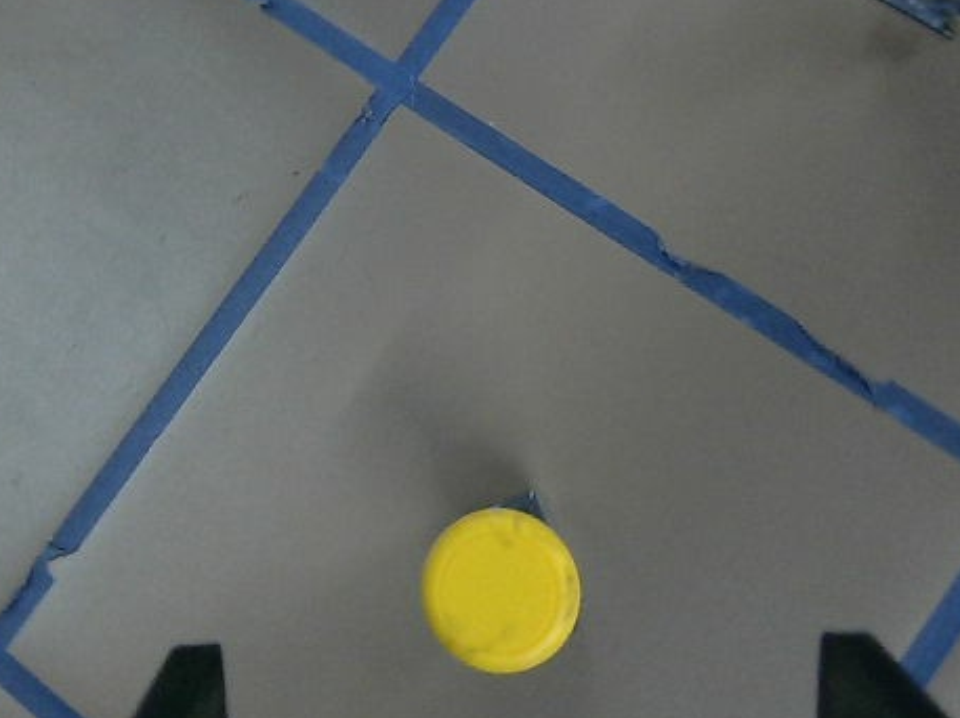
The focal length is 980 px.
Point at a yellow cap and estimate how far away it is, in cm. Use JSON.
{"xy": [503, 574], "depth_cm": 23.9}
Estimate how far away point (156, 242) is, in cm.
34.6
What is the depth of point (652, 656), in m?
0.301
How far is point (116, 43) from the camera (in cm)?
36.0
